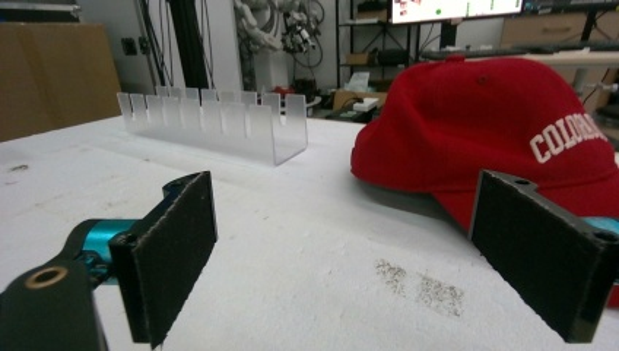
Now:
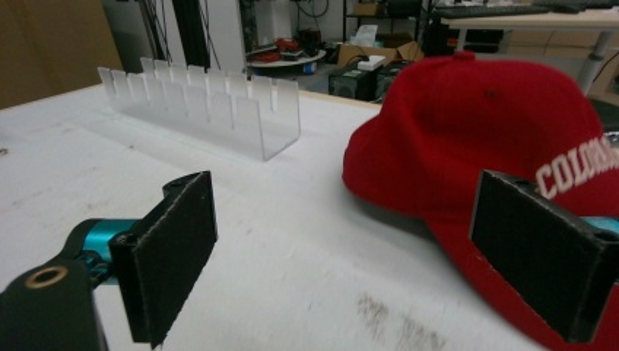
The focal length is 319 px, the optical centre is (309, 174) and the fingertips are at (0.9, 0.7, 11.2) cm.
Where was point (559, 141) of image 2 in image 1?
[548, 113]
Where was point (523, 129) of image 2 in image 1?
[514, 106]
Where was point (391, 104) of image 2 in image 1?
[394, 98]
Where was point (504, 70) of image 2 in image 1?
[491, 63]
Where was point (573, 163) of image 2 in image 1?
[561, 131]
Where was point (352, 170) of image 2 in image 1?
[360, 158]
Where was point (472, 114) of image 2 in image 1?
[467, 98]
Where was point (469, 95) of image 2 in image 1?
[463, 83]
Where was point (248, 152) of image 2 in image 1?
[260, 160]
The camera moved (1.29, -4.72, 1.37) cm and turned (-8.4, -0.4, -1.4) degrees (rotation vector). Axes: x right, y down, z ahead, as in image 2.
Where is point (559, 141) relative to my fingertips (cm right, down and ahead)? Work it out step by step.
Match in image 1: (548, 113)
Lens distortion: small
With the camera's turn undone = (548, 113) rotated by (8.4, 0.4, 1.4) degrees = (563, 69)
Disparity in y = 69 − 141 = -72 px
Pixels from centre = 69 − 174 = -105 px
Depth = (focal length × move down − pixels from centre × move ahead) / disparity = (319 × (-4.72) − (-105) × 1.37) / (-72) = (-1505.68 − (-143.85)) / (-72) = -1361.83 / (-72) = 18.9 cm
Right of the camera ≈ 15.0 cm
Down from the camera ≈ -2.0 cm
Offset = (right, down, depth) − fingertips = (15.0, -2.0, 18.9) − (0.9, 0.7, 11.2) = (14.1, -2.7, 7.7) cm
Between the fingers? no
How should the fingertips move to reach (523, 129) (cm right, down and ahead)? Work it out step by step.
Match in image 1: (514, 106)
Lens distortion: small
With the camera's turn undone = (514, 106) rotated by (8.4, 0.4, 1.4) degrees = (528, 60)
Disparity in y = 60 − 129 = -69 px
Pixels from centre = 60 − 174 = -114 px
Depth = (focal length × move down − pixels from centre × move ahead) / disparity = (319 × (-4.72) − (-114) × 1.37) / (-69) = (-1505.68 − (-156.18)) / (-69) = -1349.5 / (-69) = 19.6 cm
Right of the camera ≈ 13.3 cm
Down from the camera ≈ -2.8 cm
Offset = (right, down, depth) − fingertips = (13.3, -2.8, 19.6) − (0.9, 0.7, 11.2) = (12.4, -3.5, 8.4) cm
Between the fingers? no
